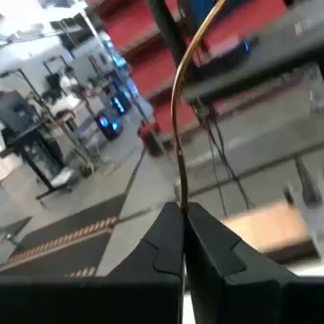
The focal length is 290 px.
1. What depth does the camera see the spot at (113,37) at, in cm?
203.4
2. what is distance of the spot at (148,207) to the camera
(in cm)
250.2
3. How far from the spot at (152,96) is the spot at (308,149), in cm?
116.4
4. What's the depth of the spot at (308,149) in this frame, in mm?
2044
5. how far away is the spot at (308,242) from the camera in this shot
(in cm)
36.9
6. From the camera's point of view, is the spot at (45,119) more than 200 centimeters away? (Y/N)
Y
